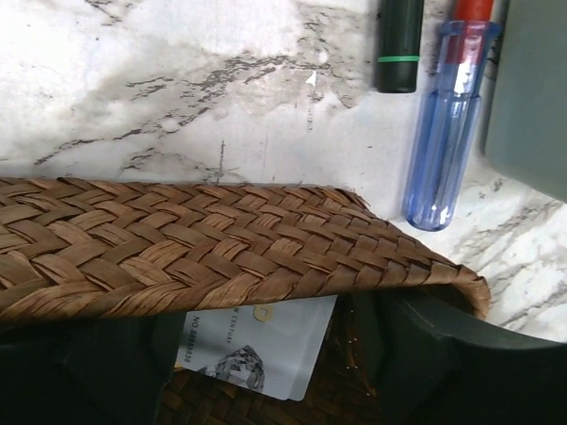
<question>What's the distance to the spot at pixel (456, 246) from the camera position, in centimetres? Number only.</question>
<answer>22.4</answer>
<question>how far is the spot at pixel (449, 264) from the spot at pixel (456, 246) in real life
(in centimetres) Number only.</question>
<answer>12.5</answer>
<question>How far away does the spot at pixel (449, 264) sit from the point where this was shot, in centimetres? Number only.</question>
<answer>11.2</answer>
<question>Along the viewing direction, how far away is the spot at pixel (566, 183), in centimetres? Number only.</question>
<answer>15.3</answer>
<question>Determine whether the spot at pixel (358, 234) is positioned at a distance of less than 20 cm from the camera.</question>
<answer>Yes</answer>
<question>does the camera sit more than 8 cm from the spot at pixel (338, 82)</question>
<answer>Yes</answer>
